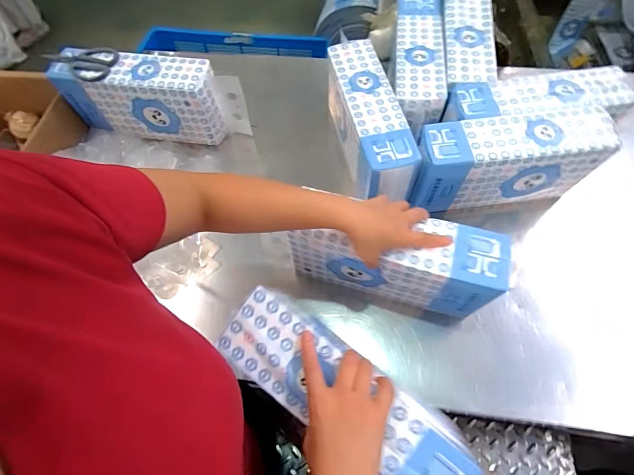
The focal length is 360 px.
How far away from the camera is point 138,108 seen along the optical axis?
0.74 m

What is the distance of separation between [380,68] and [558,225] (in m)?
0.47

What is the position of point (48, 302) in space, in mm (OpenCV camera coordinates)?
(-164, 40, 220)

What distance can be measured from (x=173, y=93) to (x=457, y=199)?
57.9 cm

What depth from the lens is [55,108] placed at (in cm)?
77.8

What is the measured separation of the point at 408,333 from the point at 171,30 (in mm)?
1604

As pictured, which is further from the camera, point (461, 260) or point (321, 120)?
point (321, 120)

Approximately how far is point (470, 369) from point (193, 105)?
2.279ft

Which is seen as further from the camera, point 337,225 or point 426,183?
point 426,183

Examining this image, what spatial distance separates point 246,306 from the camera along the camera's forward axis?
42.9 centimetres

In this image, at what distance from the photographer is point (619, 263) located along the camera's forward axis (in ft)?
2.19

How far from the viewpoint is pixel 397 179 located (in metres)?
0.60

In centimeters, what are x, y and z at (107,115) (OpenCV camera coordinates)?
(-45.3, -26.4, 77.9)

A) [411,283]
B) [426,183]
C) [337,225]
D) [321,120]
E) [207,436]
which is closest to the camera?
[207,436]

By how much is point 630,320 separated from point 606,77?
17.10 inches

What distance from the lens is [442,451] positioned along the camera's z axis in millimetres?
369

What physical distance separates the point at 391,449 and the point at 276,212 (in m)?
0.29

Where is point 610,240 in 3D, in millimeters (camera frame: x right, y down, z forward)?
(559, 6, 686)

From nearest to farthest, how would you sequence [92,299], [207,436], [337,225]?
1. [92,299]
2. [207,436]
3. [337,225]

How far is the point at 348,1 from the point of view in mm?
1639

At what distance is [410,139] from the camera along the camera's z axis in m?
0.61

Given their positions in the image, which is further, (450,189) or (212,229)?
(450,189)

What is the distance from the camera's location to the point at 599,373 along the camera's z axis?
0.58 m
